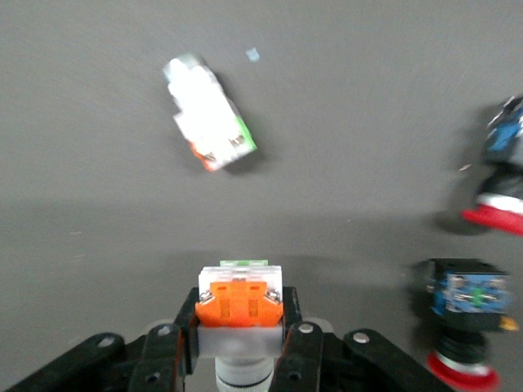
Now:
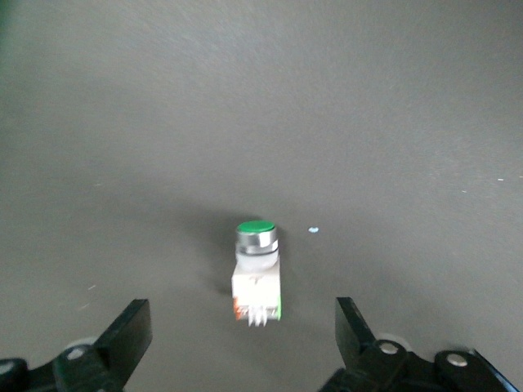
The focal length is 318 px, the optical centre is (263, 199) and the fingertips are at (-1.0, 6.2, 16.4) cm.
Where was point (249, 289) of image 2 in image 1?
[198, 126]
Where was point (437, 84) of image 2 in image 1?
out of view
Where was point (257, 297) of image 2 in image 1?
[214, 134]
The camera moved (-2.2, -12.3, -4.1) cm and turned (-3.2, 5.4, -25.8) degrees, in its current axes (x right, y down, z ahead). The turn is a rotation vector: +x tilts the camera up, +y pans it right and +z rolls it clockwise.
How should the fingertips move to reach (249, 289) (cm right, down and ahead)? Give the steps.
Same point in image 1: (198, 126)
Lens distortion: small
Corrected for the turn = (198, 126) rotated by (3.2, -5.4, 25.8) degrees = (210, 77)
Shift in y = 77 - 289 = -212 px
Pixels from centre = 77 - 199 = -122 px
Depth = (focal length × move down - pixels from centre × move ahead) / shift = (318 × (-12.3) - (-122) × (-4.1)) / (-212) = (-3911.4 - 500.2) / (-212) = -4411.6 / (-212) = 20.8 cm
Right of the camera = (x - centre x) × depth / focal length = (249 - 263) × 20.8 / 318 = -0.9 cm
Down from the camera = (y - centre y) × depth / focal length = (289 - 199) × 20.8 / 318 = 5.9 cm
From the fingertips = (right, down, depth) - fingertips = (-0.9, 5.9, 20.8) - (-1.0, 6.2, 16.4) = (0.1, -0.3, 4.4) cm
Would closing now pinch that exact spot? no
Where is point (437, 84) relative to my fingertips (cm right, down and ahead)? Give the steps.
Same point in image 1: out of view, so can't triangulate
Depth by eye ≈ 20.9 cm
Right of the camera ≈ 11.6 cm
Down from the camera ≈ -7.7 cm
From the fingertips = (right, down, depth) - fingertips = (11.6, -7.7, 20.9) - (-1.0, 6.2, 16.4) = (12.6, -13.9, 4.5) cm
Would closing now pinch that exact spot? no
